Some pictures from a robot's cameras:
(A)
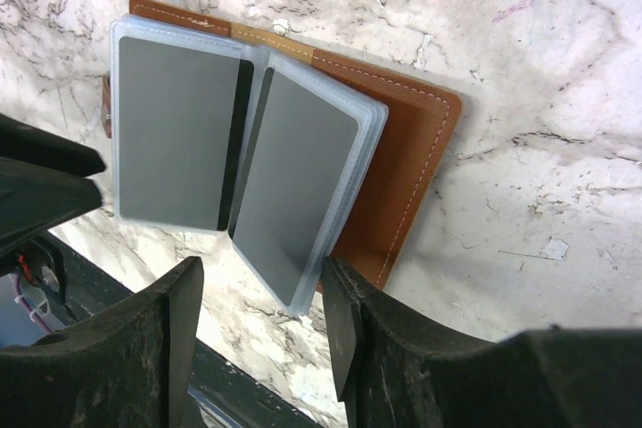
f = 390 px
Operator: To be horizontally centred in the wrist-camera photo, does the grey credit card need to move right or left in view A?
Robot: Right
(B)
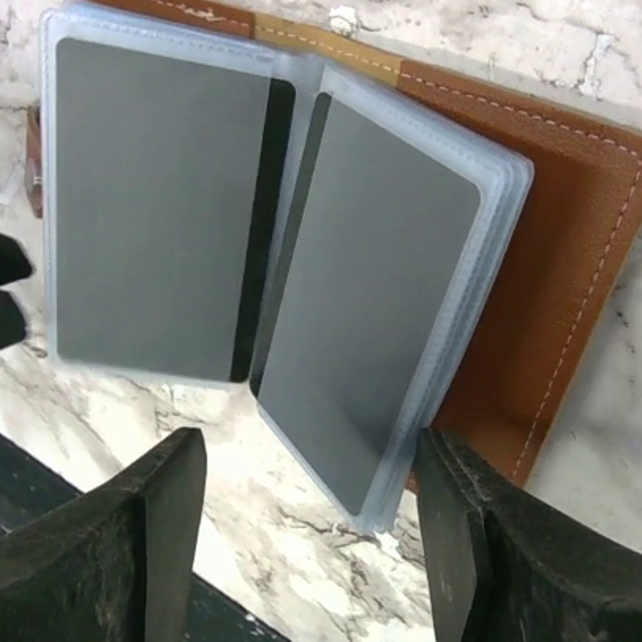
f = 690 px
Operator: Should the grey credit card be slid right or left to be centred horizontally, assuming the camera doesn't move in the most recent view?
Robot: Right
